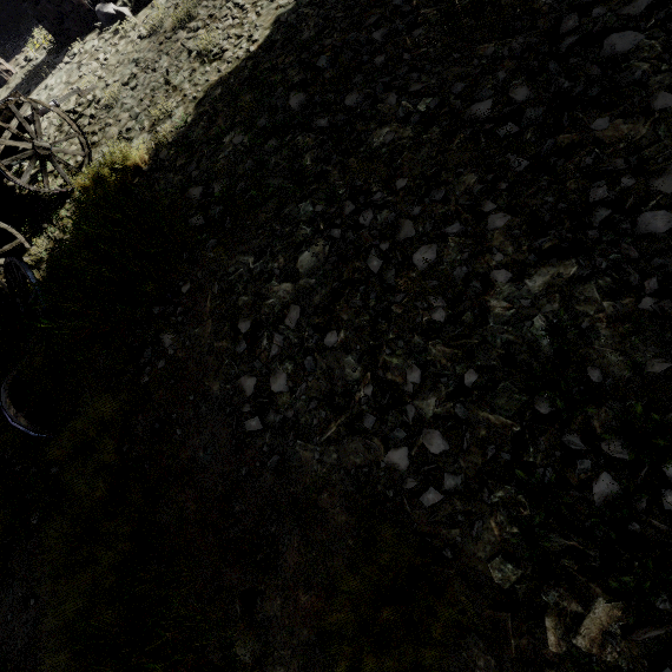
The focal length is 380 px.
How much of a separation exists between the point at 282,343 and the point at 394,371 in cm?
99

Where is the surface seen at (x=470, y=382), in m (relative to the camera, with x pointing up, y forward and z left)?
(-0.30, 2.38, -0.86)

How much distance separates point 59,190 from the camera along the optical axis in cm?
548

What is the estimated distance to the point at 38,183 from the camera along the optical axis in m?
6.25

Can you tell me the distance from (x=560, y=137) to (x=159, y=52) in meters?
6.61

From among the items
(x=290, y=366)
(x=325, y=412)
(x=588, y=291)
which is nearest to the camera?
(x=588, y=291)

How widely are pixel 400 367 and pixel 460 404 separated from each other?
1.57 ft

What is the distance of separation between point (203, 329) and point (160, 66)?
16.9 ft

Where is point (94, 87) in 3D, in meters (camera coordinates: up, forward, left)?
(4.27, 6.47, 4.14)

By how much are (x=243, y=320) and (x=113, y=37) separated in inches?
305

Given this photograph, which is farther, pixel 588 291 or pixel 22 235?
pixel 22 235

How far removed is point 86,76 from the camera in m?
7.10

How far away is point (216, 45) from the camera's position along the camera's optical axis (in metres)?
5.51

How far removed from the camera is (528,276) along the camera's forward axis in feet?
8.08

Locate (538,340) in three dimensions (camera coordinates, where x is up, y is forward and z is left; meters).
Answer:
(-0.03, 2.30, -1.25)

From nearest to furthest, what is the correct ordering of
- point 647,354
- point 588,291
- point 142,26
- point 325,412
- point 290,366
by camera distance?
point 647,354 → point 588,291 → point 325,412 → point 290,366 → point 142,26

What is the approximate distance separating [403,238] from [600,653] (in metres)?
2.62

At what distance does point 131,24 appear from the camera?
23.4 feet

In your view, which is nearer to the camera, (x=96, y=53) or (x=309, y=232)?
(x=309, y=232)

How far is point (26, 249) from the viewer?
533 centimetres

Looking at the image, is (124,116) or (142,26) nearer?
(124,116)

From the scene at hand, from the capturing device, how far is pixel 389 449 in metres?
2.46

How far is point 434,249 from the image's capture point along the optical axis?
2820 millimetres
